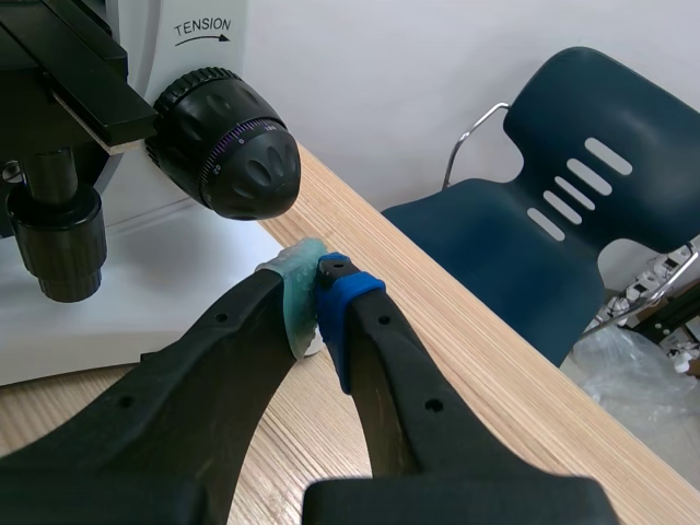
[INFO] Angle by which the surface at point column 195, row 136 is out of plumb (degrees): 31
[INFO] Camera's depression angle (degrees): 45
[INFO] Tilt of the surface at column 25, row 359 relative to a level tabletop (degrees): 88
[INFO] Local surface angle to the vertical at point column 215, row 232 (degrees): 67
